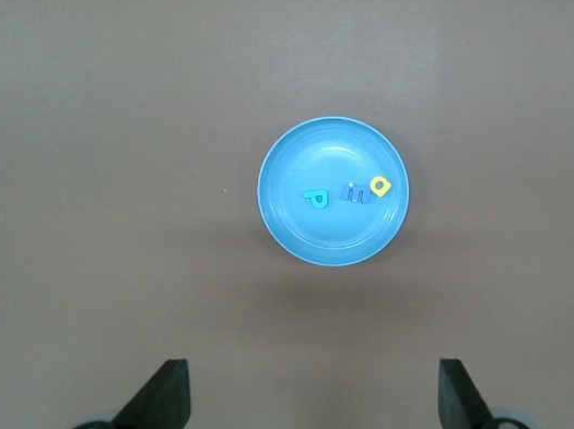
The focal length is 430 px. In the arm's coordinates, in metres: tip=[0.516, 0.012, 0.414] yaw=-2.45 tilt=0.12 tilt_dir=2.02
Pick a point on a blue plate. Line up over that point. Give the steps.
Blue plate: pixel (332, 177)
Where the gripper would land: (343, 193)
Offset right in the picture ≈ -0.014 m
Offset up in the picture ≈ 0.021 m
Picture right, in the arm's axes = (cos(yaw), sin(yaw)) = (cos(-2.45), sin(-2.45)) = (-0.770, -0.638)
Picture up, in the arm's axes = (-sin(yaw), cos(yaw)) = (0.638, -0.770)
Move = offset right · picture right + offset up · picture up = -0.014 · (-0.770, -0.638) + 0.021 · (0.638, -0.770) = (0.024, -0.007) m
Goal = tip + move = (0.516, 0.012) + (0.024, -0.007) = (0.540, 0.005) m
Distance to move = √(0.024² + (-0.007)²) = 0.025 m
Lined up before the move (within 0.02 m)? 0.025 ≥ 0.02, so no
